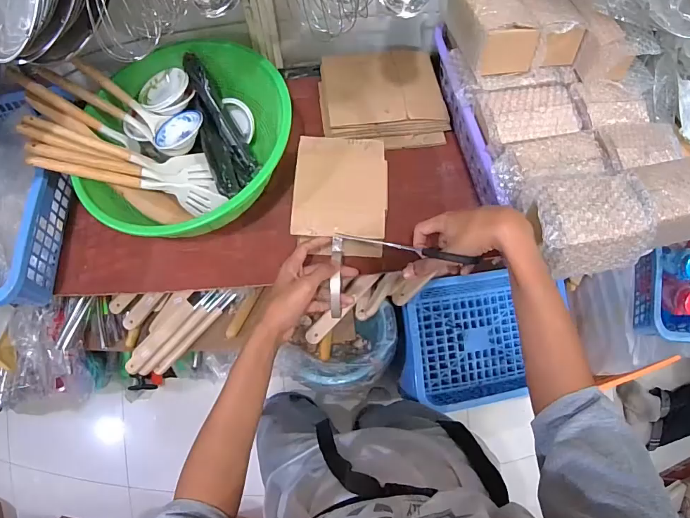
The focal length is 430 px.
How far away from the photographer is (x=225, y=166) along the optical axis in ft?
2.05

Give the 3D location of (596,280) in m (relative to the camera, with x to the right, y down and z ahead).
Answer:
(0.668, 0.077, 1.016)

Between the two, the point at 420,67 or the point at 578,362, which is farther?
the point at 420,67

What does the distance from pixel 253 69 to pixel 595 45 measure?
513mm

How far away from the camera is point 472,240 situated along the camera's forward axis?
431 mm

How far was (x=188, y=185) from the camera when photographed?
24.10 inches

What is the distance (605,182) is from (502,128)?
0.15m

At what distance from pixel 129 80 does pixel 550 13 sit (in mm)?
684

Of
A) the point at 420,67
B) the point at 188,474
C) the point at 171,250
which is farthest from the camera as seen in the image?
the point at 420,67

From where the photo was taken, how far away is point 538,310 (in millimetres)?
409

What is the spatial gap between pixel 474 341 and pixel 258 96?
81.2 centimetres

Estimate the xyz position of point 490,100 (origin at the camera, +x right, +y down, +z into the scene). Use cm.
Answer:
(19.7, -20.5, 52.7)

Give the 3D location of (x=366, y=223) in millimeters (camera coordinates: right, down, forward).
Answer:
(29, -47, 579)

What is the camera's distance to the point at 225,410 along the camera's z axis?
43.0 cm

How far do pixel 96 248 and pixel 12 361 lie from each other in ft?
1.90

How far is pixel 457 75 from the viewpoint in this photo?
570 millimetres

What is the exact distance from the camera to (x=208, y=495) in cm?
37.3

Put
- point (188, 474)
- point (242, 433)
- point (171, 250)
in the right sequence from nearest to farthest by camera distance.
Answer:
point (188, 474)
point (242, 433)
point (171, 250)

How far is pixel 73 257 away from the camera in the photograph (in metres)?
0.63

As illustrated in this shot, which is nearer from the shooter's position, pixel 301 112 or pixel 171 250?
pixel 171 250

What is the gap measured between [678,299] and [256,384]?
77.9 centimetres

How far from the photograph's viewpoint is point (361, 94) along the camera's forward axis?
0.69m

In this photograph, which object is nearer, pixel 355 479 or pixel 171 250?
pixel 355 479
